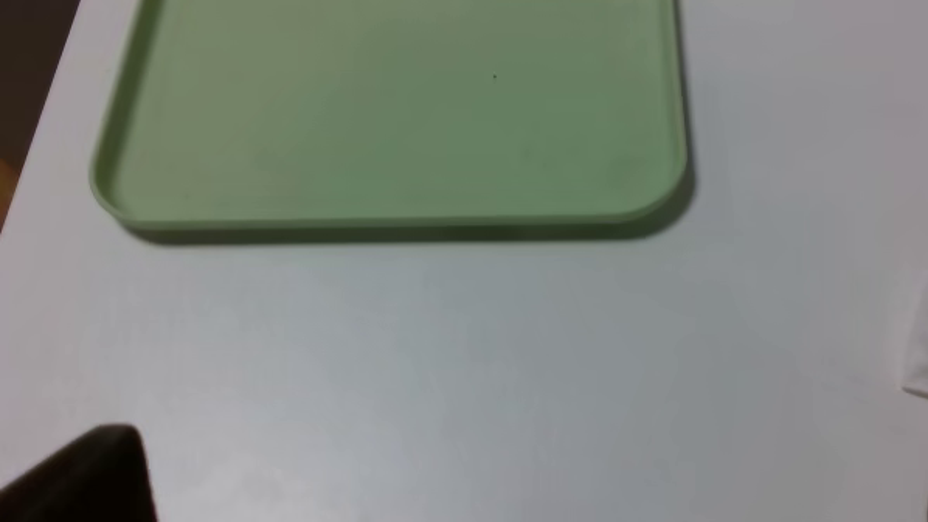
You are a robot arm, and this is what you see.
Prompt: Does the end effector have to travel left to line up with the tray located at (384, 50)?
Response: Yes.

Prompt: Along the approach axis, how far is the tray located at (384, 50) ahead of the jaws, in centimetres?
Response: Approximately 31.9 centimetres.

